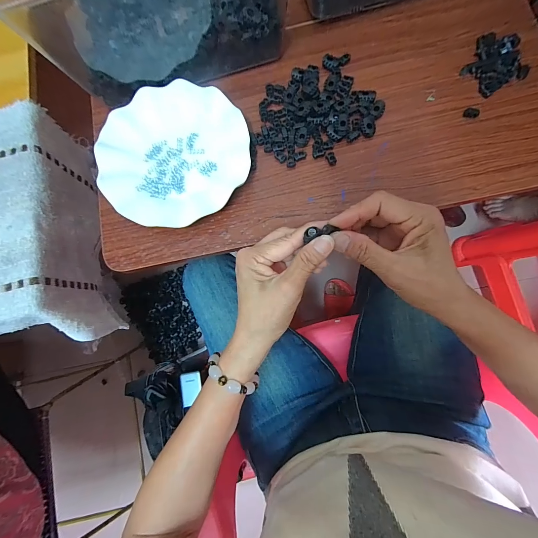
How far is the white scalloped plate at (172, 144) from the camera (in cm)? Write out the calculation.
Opposite edges: (93, 153), (250, 153)
Physical size ≈ 19.4 cm
Size in the image = 250 - 93 = 157 px
Focal length ≈ 280 px
Depth = focal length * physical size / size in the image = 280 * 19.4 / 157 = 34.6 cm
